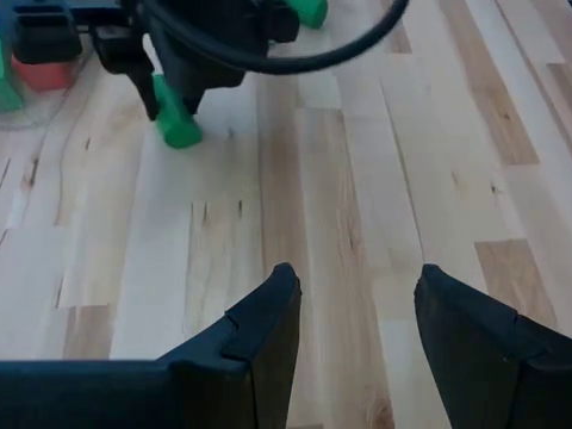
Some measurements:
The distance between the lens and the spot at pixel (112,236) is 29 cm.
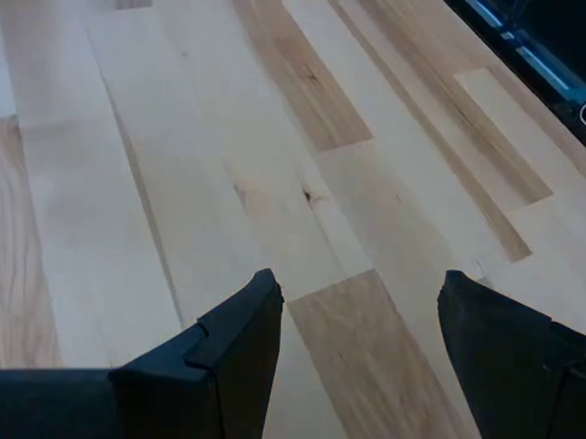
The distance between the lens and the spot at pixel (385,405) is 16 cm.
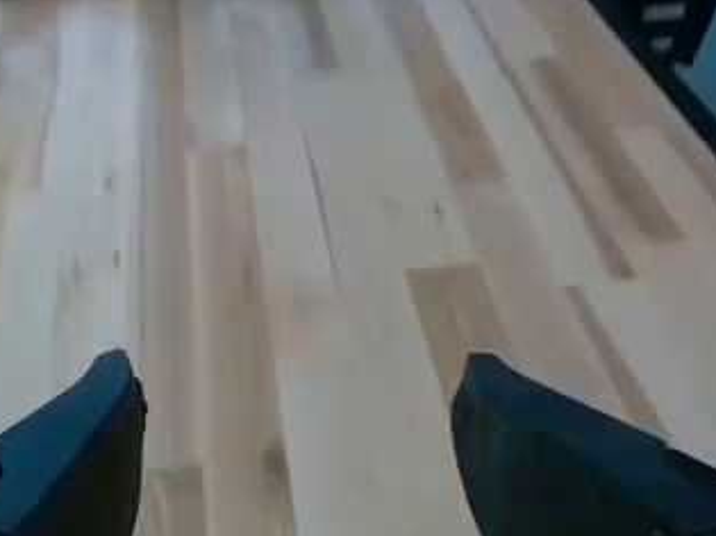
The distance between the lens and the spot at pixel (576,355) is 43 cm.
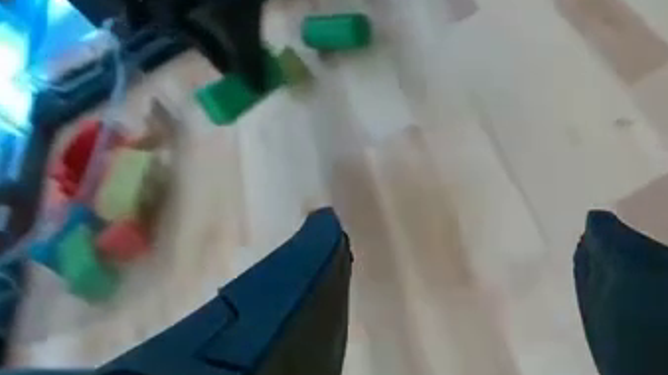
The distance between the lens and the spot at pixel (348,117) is 53 cm.
